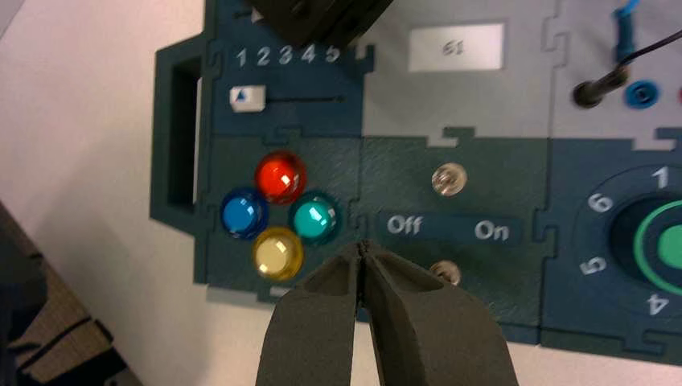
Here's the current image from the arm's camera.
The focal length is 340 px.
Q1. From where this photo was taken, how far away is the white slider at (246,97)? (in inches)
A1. 8.0 in

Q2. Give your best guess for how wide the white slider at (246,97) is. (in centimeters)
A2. 2.1 cm

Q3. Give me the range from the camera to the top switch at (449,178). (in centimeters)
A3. 18.9 cm

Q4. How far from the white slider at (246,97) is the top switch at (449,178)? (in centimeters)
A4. 12.7 cm

